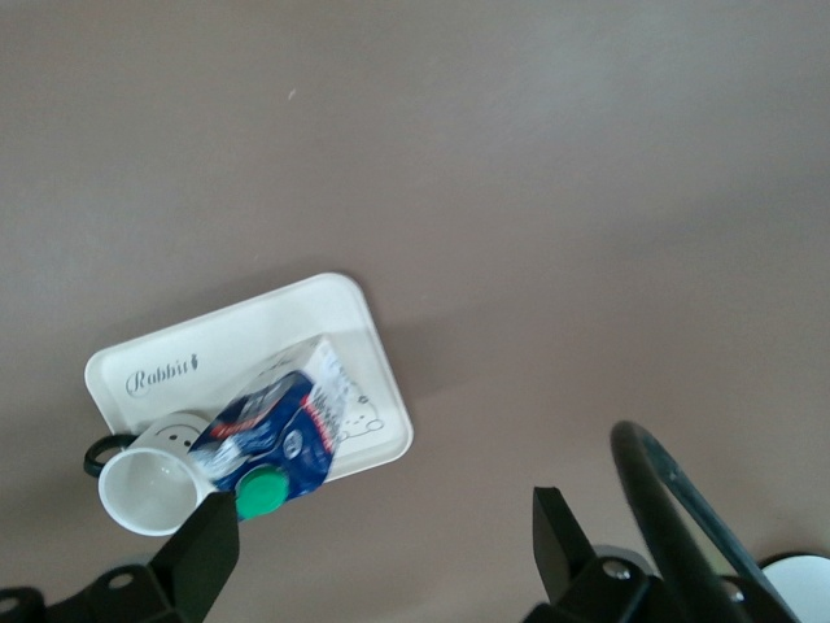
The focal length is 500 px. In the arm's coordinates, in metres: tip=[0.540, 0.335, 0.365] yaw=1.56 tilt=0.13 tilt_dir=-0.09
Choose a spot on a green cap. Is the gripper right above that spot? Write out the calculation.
Green cap: at (263, 487)
Going straight down, the gripper lands at: (407, 284)
Gap right in the picture ≈ -0.097 m
Gap up in the picture ≈ -0.101 m
Picture right, in the arm's axes = (cos(yaw), sin(yaw)) = (cos(1.56), sin(1.56)) = (0.011, 1.000)
Picture up, in the arm's axes = (-sin(yaw), cos(yaw)) = (-1.000, 0.011)
Move = gap right * picture right + gap up * picture up = -0.097 * (0.011, 1.000) + (-0.101) * (-1.000, 0.011) = (0.100, -0.098) m
Target = tip + move = (0.540, 0.335) + (0.100, -0.098) = (0.640, 0.237) m
Length of the move = sqrt(0.100^2 + (-0.098)^2) = 0.140 m
Lined up (within 0.02 m)? 0.140 >= 0.02, so no
